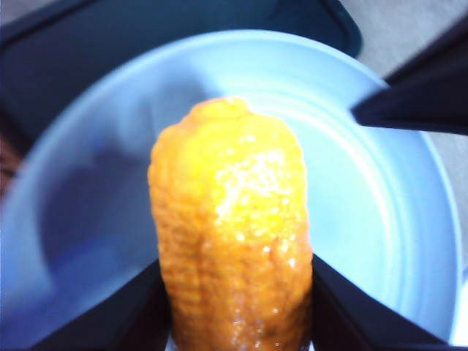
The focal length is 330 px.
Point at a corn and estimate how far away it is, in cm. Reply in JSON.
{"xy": [230, 227], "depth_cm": 8.2}
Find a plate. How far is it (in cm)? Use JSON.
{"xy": [380, 205], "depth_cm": 19.4}
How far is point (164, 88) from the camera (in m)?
0.17
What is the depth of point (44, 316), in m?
0.14
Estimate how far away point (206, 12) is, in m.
0.27
